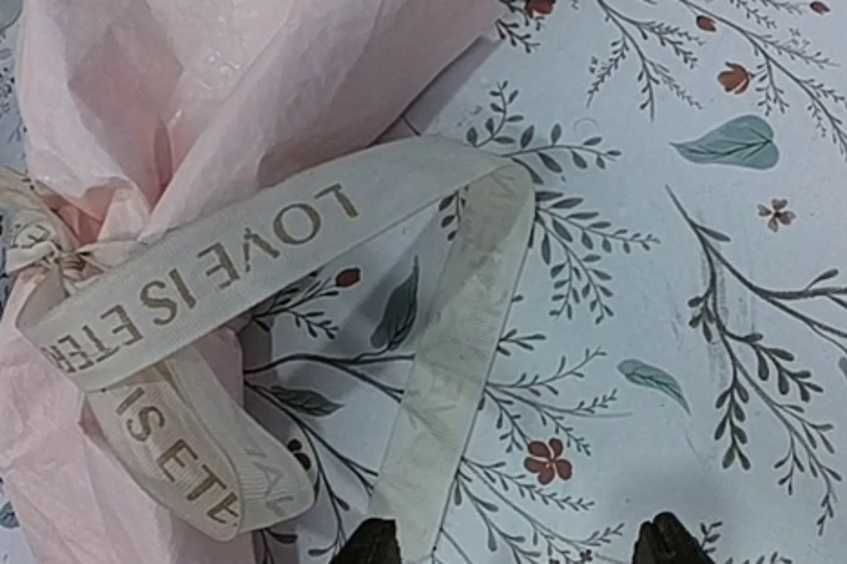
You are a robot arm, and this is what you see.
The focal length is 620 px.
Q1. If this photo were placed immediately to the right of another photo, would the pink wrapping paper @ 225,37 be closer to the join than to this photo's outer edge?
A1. yes

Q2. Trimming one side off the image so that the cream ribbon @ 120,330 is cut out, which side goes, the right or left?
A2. left

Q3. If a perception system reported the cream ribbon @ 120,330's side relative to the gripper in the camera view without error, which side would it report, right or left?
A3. left

